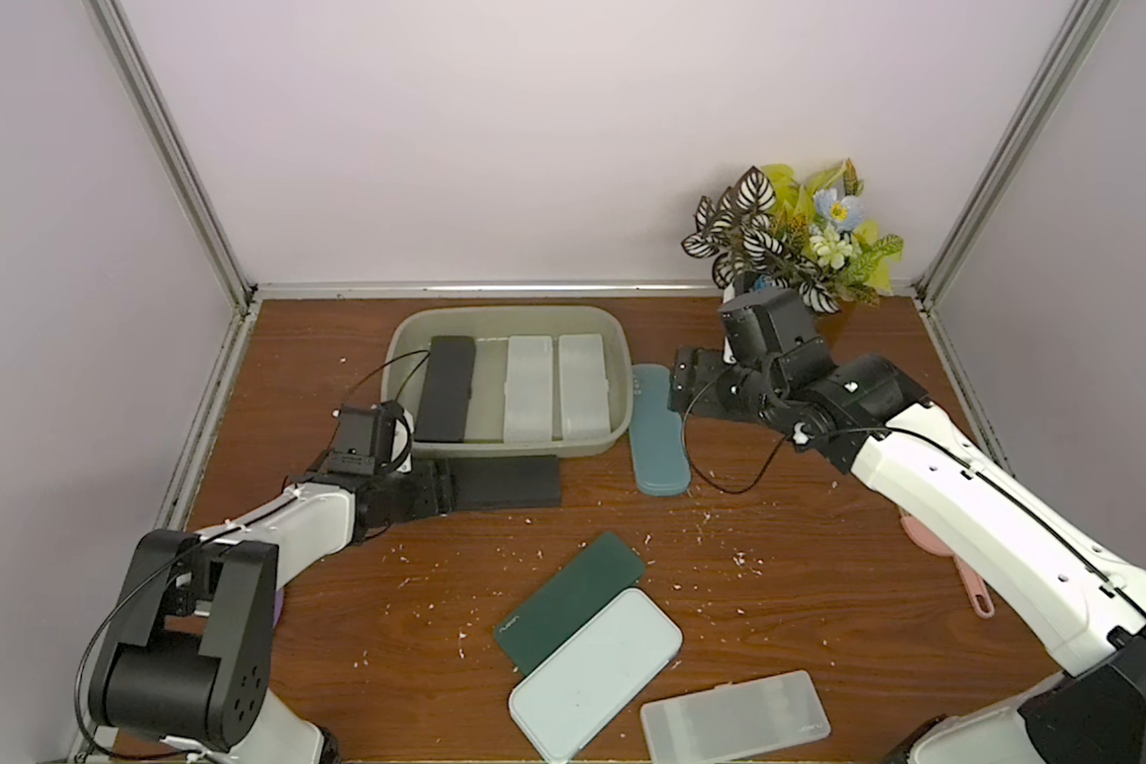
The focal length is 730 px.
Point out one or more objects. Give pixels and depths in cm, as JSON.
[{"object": "dark green pencil case", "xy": [592, 583], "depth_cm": 89.8}]
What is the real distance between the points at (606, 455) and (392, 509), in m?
0.332
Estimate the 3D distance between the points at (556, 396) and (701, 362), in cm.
39.9
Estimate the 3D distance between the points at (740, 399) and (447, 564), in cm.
46.9
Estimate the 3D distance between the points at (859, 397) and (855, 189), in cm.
61.9
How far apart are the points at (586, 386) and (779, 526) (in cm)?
32.9
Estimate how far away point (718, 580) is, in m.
0.913
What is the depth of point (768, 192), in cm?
96.3
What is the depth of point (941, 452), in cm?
48.8
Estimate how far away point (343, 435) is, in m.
0.766
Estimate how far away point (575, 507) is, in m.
0.982
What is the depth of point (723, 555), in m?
0.934
